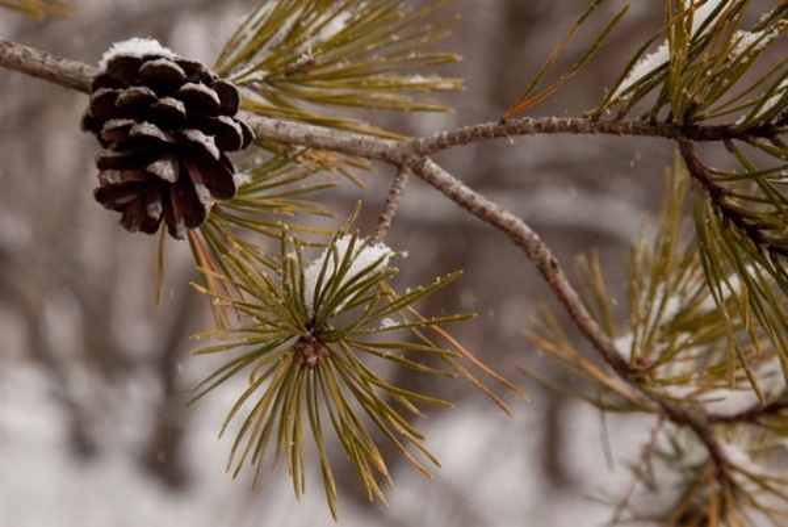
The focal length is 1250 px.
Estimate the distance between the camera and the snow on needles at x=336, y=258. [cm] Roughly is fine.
28
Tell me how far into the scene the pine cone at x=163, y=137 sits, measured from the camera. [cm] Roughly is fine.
29
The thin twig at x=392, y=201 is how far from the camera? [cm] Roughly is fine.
30
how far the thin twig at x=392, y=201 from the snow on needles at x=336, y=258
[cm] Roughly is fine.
3
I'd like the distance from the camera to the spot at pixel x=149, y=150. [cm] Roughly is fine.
30
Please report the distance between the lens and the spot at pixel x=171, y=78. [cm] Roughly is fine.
30
